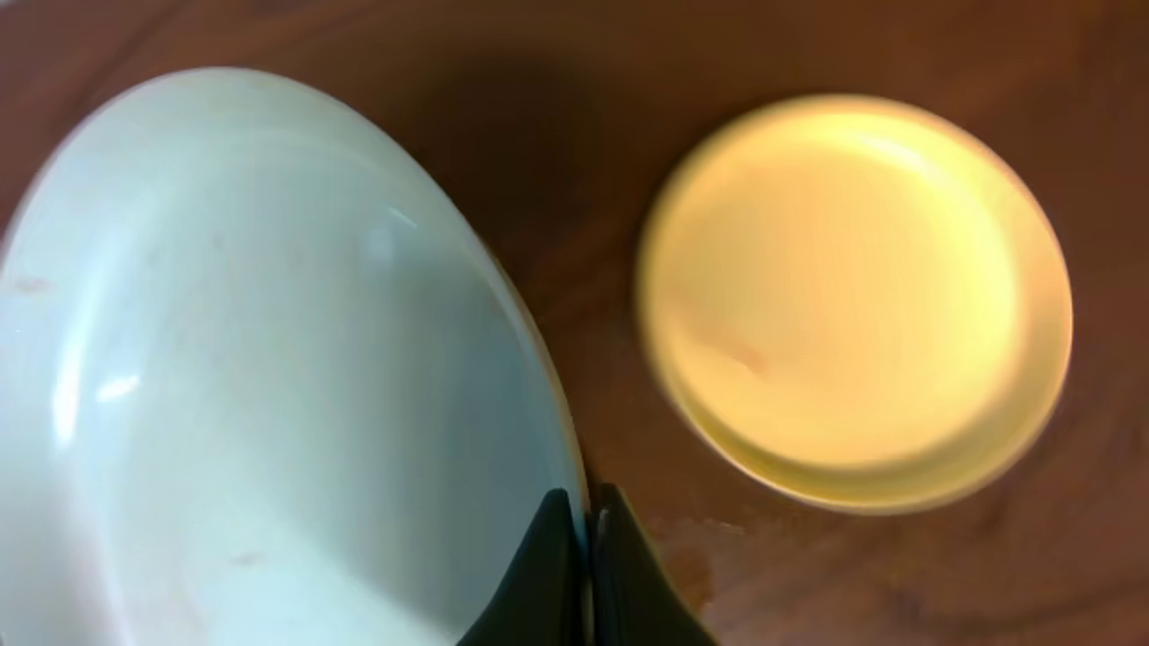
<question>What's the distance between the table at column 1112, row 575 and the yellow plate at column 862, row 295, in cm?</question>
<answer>Roughly 15.5 cm in a straight line.</answer>
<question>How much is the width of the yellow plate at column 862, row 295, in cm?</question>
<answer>It measures about 19.8 cm.</answer>
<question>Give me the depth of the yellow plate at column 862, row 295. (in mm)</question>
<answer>280 mm, roughly.</answer>
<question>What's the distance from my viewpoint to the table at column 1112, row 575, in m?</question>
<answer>The camera is 0.247 m from the table at column 1112, row 575.</answer>
